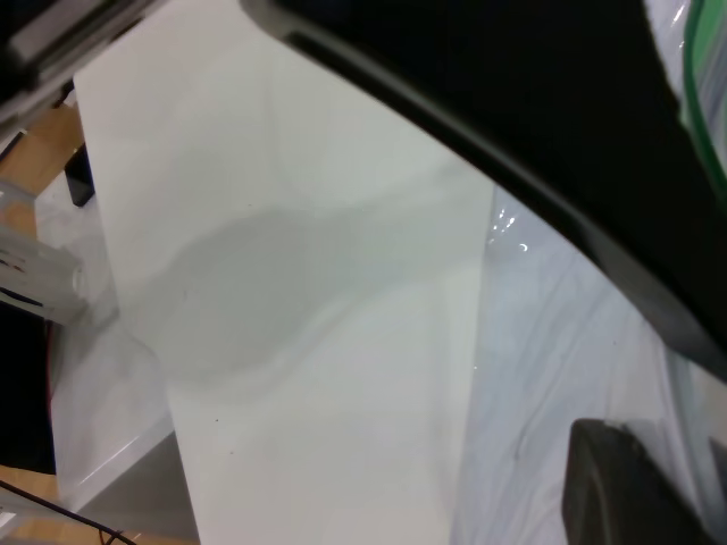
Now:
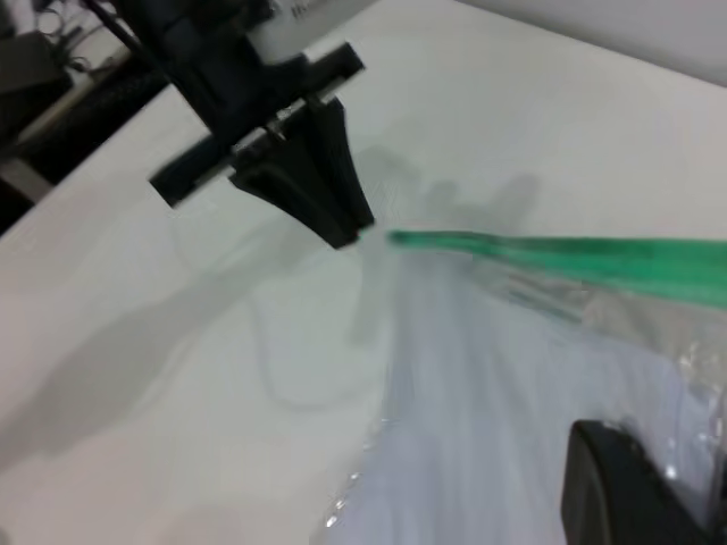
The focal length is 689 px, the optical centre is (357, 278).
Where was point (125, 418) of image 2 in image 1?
[276, 227]
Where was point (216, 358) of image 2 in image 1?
[390, 156]
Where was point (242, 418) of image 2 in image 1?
[432, 234]
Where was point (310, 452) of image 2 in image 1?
[537, 284]
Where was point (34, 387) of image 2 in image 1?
[167, 187]
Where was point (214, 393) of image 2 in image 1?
[390, 201]
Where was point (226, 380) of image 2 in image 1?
[406, 185]
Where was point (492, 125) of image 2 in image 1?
out of view
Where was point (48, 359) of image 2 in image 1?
[180, 155]
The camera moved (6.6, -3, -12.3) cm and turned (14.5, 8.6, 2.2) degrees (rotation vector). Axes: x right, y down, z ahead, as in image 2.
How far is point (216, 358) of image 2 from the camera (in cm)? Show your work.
Same point in image 1: (390, 156)
Lens distortion: small
Without the rotation = (390, 156) rotated by (-14.5, -8.6, -2.2) degrees = (285, 333)
Disparity in x = 285 - 216 = 69 px
Pixels from centre = 285 - 357 = -72 px
Depth = (focal length · move right - pixels from centre · move ahead) / disparity = (689 · 6.6 - (-72) · (-12.3)) / 69 = (4547.4 - 885.6) / 69 = 3661.8 / 69 = 53.1 cm
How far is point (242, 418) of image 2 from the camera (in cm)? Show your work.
Same point in image 1: (432, 234)
Lens distortion: small
Without the rotation = (432, 234) rotated by (-14.5, -8.6, -2.2) degrees = (330, 409)
Disparity in x = 330 - 242 = 88 px
Pixels from centre = 330 - 357 = -27 px
Depth = (focal length · move right - pixels from centre · move ahead) / disparity = (689 · 6.6 - (-27) · (-12.3)) / 88 = (4547.4 - 332.1) / 88 = 4215.3 / 88 = 47.9 cm
